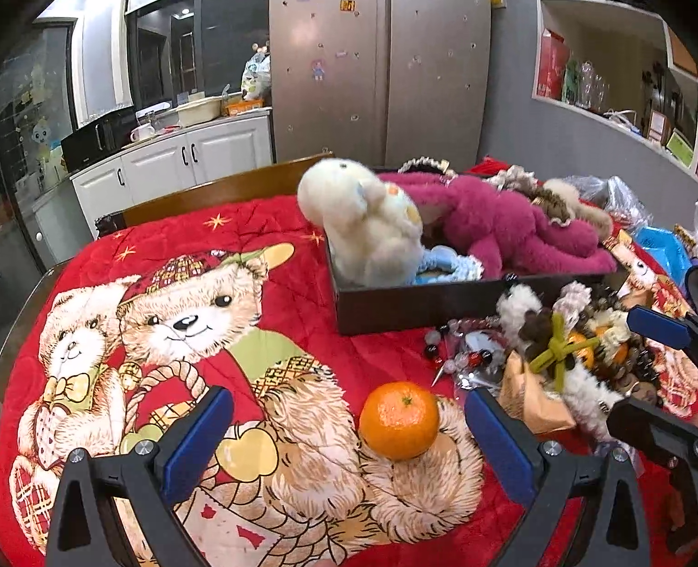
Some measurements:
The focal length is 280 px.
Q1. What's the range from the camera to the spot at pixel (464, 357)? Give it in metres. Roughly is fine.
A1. 0.15 m.

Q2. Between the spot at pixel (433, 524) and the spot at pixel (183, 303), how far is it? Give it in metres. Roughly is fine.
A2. 0.23 m.

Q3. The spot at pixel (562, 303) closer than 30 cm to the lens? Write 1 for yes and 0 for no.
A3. 1

